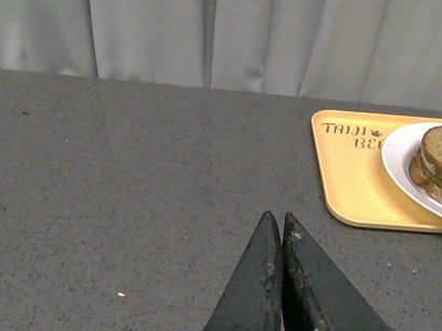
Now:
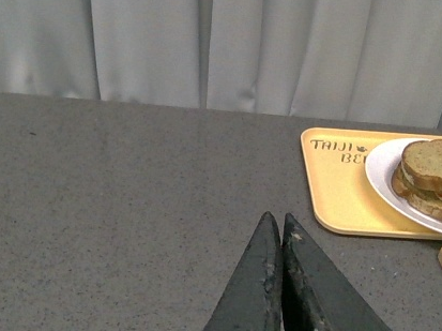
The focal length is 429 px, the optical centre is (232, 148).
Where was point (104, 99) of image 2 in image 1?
[102, 76]
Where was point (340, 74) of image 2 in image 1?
[355, 53]
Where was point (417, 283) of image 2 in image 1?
[438, 281]
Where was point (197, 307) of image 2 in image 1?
[200, 307]
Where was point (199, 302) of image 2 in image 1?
[202, 301]
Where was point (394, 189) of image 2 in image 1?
[412, 177]
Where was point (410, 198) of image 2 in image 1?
[430, 188]
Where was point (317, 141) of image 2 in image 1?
[329, 125]
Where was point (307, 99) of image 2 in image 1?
[318, 79]
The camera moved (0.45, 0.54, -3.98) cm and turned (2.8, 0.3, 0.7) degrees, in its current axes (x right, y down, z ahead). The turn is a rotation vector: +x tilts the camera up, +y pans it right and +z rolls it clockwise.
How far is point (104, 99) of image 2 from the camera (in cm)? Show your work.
Match in image 1: (102, 76)
Lens distortion: small
Corrected for the turn = (102, 76) rotated by (-2.8, -0.3, -0.7) degrees = (100, 99)
Shift in x = 100 - 104 = -4 px, too small to triangulate
Estimated depth ~ 75.3 cm
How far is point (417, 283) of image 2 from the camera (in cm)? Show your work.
Match in image 1: (438, 281)
Lens distortion: small
Corrected for the turn = (438, 281) rotated by (-2.8, -0.3, -0.7) degrees = (440, 301)
Shift in x = 440 - 417 = 23 px
Pixels from centre = 440 - 232 = 208 px
Depth = (focal length * move right - pixels from centre * move ahead) / shift = (429 * 0.45 - 208 * (-3.98)) / 23 = (193.05 - (-827.84)) / 23 = 1020.89 / 23 = 44.4 cm
